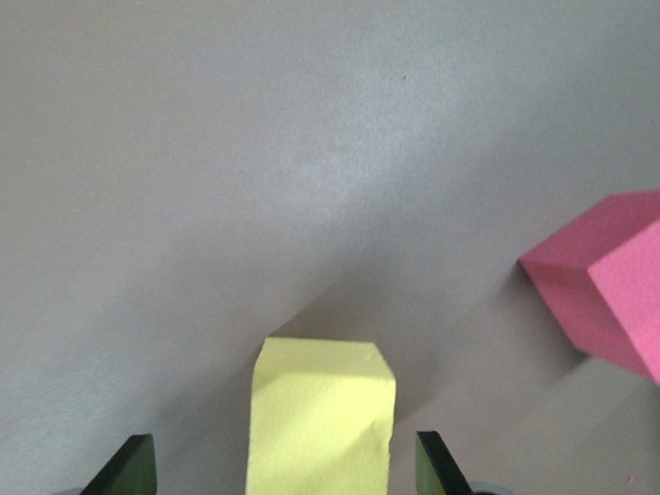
Which of the yellow foam cube at pixel <321, 423> or the deep pink block at pixel <604, 274> would come nearer the other if slid rightward in the camera's view?
A. the yellow foam cube
B. the deep pink block
=> A
Were the wrist camera rolled upside down about its lens axis, would the yellow foam cube at pixel <321, 423> show up to the left or right of the deep pink block at pixel <604, 274>?
A. right
B. left
=> A
